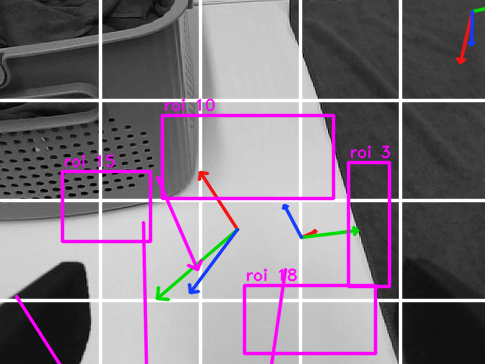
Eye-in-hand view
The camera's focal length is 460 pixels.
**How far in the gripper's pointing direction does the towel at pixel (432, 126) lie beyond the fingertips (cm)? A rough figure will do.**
39 cm from the fingertips.

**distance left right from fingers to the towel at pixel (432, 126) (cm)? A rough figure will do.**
About 21 cm to the right, I think.

